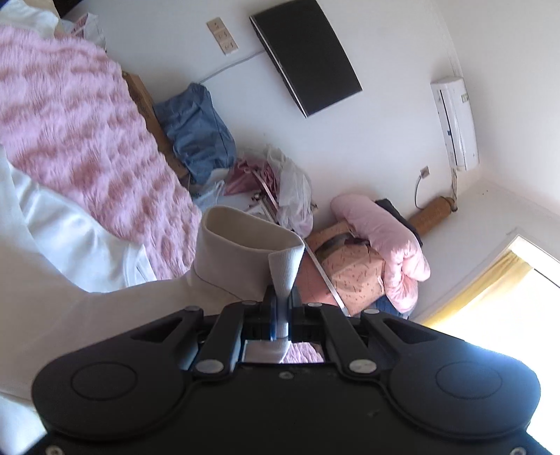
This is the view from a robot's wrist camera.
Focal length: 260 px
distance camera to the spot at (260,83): 1.427 m
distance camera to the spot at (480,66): 1.383 m
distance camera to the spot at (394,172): 1.944 m
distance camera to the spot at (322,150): 1.718 m
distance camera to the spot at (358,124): 1.690 m
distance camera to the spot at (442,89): 1.605 m
